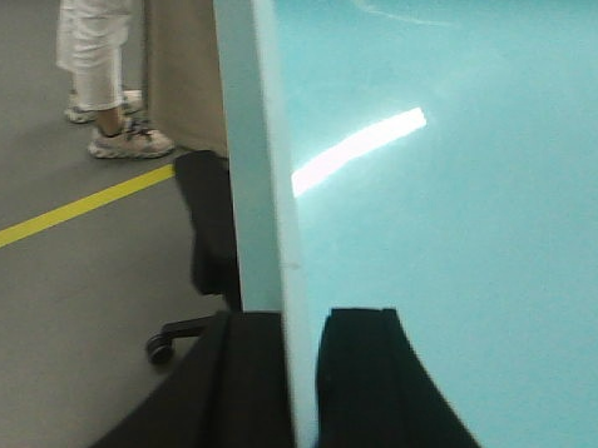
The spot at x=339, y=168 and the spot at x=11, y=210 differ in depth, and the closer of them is the spot at x=339, y=168.
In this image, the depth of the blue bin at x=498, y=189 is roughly 224 mm.
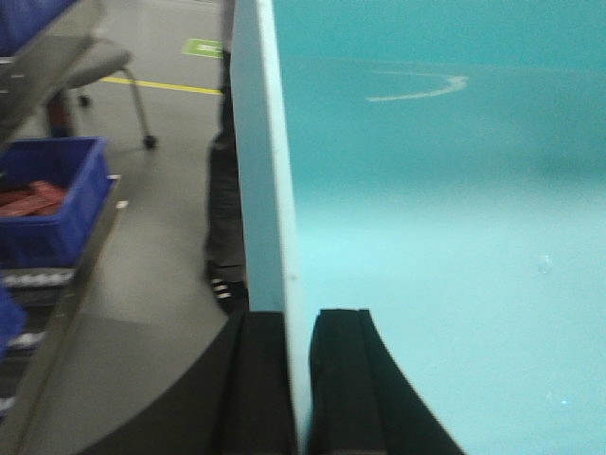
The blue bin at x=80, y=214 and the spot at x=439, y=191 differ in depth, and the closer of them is the spot at x=439, y=191.
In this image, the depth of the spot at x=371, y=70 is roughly 258 mm.
